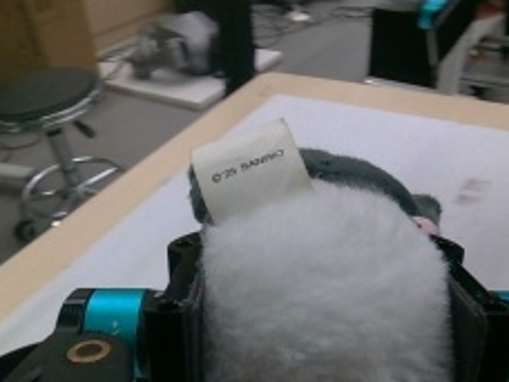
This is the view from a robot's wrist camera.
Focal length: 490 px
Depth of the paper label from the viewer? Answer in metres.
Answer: About 0.099 m.
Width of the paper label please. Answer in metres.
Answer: About 0.021 m.
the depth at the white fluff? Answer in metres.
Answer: About 0.076 m.
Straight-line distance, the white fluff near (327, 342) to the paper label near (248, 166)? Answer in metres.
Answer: About 0.041 m.
